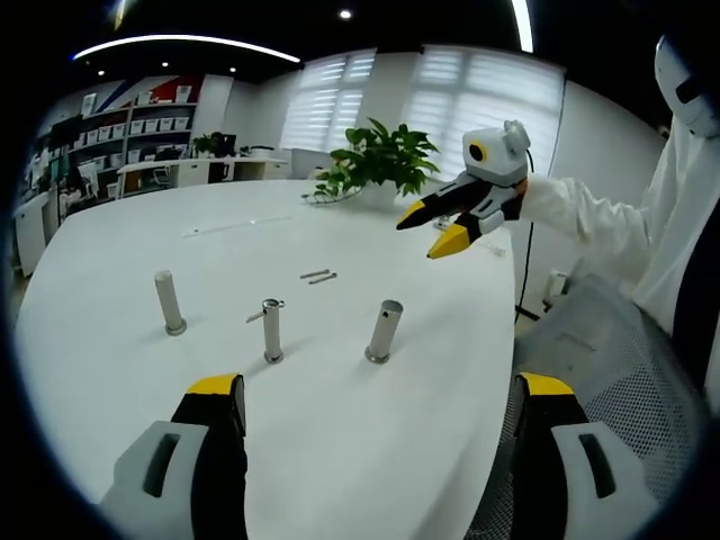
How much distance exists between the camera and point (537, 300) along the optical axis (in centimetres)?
200.3

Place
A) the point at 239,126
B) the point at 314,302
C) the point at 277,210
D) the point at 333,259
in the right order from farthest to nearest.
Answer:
the point at 239,126, the point at 277,210, the point at 333,259, the point at 314,302

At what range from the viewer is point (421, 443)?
0.155 metres

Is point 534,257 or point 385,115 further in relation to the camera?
point 385,115

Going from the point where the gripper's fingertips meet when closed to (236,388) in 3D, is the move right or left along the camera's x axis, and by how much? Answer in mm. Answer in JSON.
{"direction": "left", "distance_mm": 65}

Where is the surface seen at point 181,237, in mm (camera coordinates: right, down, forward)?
(-376, -71, 345)

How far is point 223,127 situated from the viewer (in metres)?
3.545

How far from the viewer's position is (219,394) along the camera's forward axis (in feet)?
0.239

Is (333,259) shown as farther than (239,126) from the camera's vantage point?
No

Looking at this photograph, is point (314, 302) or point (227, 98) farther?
point (227, 98)

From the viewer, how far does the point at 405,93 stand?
7.281ft

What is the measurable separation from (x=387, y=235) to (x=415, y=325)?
0.365 m

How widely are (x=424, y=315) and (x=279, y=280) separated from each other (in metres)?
0.209

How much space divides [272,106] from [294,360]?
5.026 metres

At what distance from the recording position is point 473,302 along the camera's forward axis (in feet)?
1.316

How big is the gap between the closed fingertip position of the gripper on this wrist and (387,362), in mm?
122

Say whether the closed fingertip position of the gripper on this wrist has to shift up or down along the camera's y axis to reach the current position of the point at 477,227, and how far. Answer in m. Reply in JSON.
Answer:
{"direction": "up", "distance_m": 0.108}

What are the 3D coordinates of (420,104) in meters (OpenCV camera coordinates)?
(0.499, -1.930, 2.171)

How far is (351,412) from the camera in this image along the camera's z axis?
0.563 feet

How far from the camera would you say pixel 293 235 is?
18.70 inches

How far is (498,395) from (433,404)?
8.5 centimetres

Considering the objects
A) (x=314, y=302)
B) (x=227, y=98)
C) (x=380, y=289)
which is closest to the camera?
(x=314, y=302)

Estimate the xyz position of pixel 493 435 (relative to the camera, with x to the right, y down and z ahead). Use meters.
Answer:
(0.109, 0.150, 0.165)

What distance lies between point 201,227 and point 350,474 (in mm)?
514

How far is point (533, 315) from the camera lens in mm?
2020

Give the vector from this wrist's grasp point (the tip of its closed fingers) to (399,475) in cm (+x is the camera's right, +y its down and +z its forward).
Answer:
(1.4, 8.6, 1.2)

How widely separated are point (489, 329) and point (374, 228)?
0.425 metres
